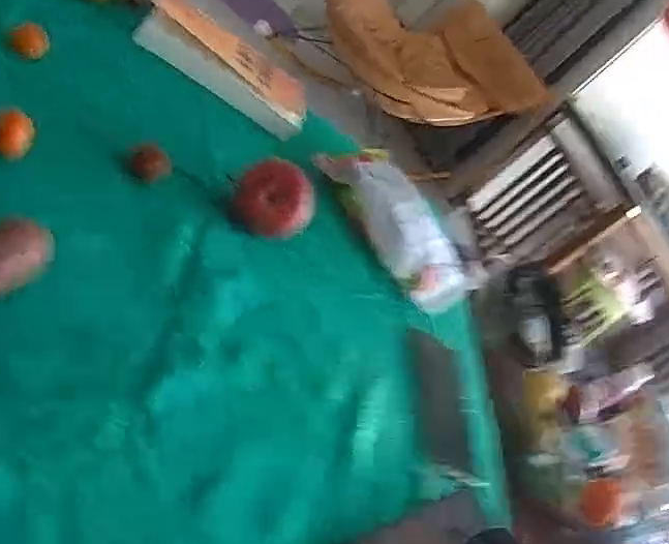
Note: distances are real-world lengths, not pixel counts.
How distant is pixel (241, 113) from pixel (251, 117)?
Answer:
around 1.4cm
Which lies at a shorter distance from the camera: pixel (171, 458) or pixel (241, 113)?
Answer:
pixel (171, 458)
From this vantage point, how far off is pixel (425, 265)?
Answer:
around 70.1cm
